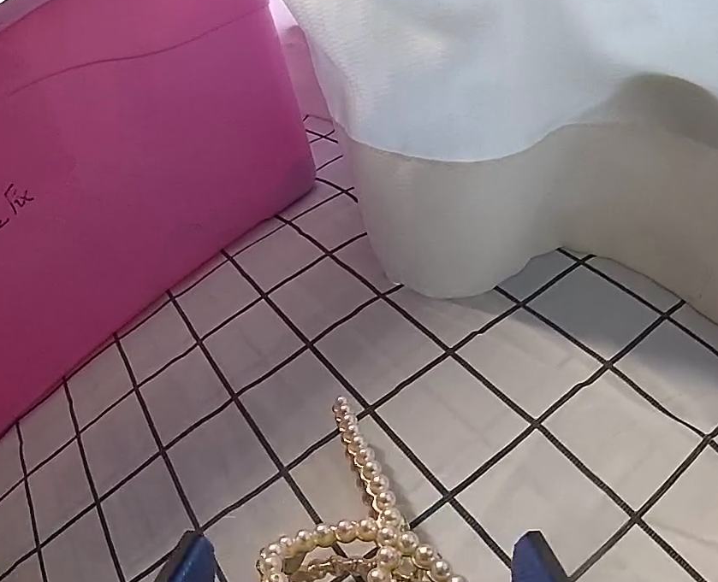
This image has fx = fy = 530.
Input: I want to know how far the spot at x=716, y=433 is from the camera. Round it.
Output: 15 cm.
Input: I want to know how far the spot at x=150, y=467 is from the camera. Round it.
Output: 20 cm.
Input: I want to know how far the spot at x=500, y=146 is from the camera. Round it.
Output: 18 cm.
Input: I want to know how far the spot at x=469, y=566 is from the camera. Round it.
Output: 14 cm.
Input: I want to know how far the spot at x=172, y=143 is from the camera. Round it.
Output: 25 cm.
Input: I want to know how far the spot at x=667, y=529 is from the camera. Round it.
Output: 13 cm.
